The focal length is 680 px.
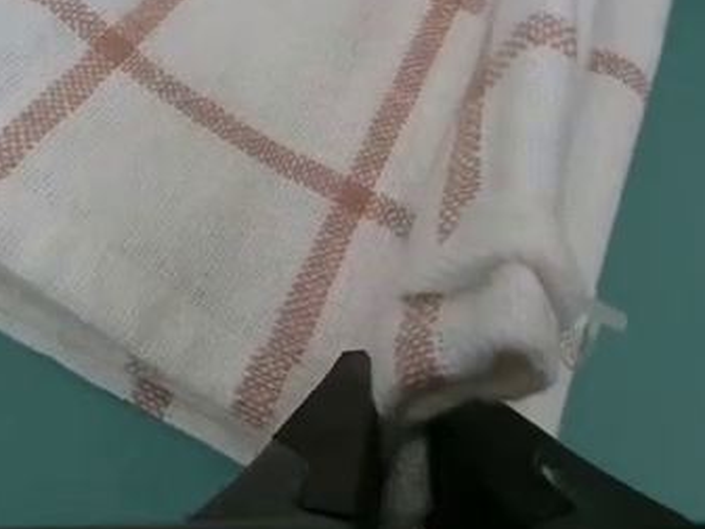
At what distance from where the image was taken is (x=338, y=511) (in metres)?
0.06

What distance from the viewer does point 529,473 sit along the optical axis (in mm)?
67

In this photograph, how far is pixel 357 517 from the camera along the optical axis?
59mm

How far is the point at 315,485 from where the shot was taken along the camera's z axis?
6.5cm

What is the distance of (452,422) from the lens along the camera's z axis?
0.267 ft

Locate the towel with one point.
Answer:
(200, 118)

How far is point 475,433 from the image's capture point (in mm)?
77

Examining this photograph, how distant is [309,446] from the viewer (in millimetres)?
74

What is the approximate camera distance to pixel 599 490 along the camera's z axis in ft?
0.21
